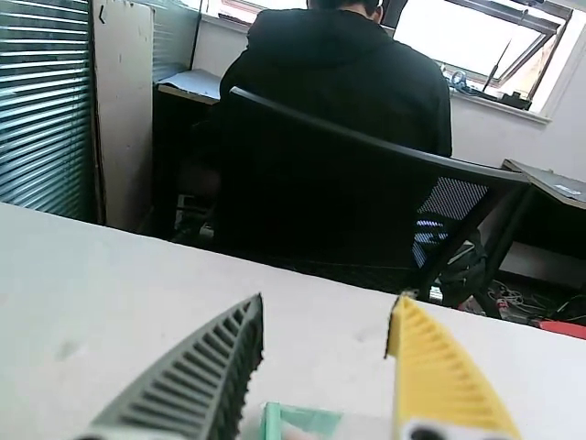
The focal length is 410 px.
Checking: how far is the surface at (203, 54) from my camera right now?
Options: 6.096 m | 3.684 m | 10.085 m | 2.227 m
2.227 m
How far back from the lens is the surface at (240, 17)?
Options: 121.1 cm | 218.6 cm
218.6 cm
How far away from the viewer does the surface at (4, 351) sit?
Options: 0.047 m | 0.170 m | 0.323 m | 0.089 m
0.323 m
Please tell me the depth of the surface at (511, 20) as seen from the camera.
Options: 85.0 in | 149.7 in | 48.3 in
85.0 in
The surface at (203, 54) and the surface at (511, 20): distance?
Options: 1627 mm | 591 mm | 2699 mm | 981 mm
1627 mm
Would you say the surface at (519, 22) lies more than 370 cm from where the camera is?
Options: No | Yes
No
